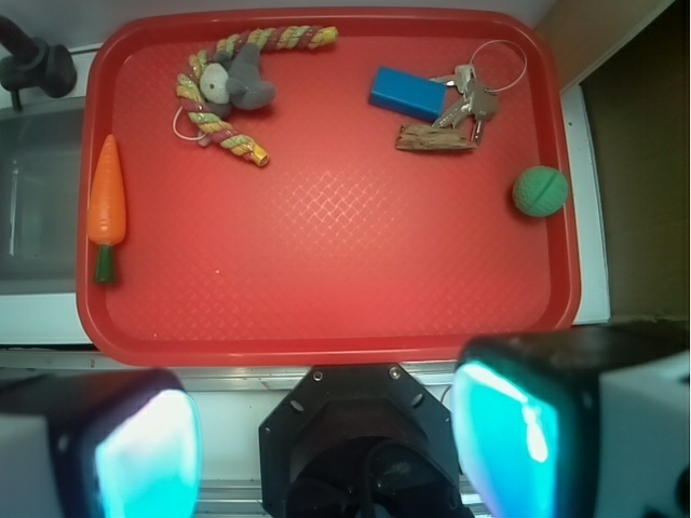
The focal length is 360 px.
<question>Swiping on a touchscreen showing this image from the blue block @ (407, 93) straight over to the orange toy carrot, would the swipe go right or left?
a. right
b. left</question>
<answer>b</answer>
<question>If this picture were projected onto a screen, which side would the orange toy carrot be on for the audience in front: left or right?
a. left
b. right</question>
<answer>a</answer>
